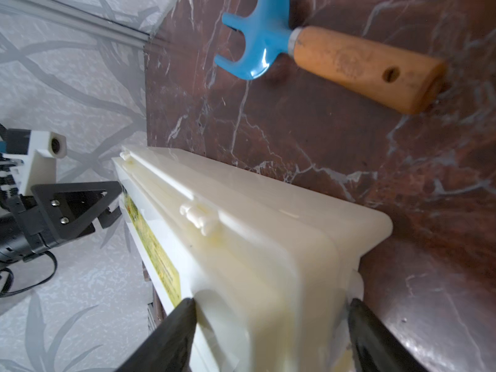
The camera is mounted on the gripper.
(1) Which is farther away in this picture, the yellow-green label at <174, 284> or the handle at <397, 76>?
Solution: The yellow-green label is further away.
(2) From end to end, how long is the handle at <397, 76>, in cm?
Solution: Roughly 8.2 cm at its longest.
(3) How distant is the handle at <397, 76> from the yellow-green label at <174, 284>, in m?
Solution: They're about 0.147 m apart.
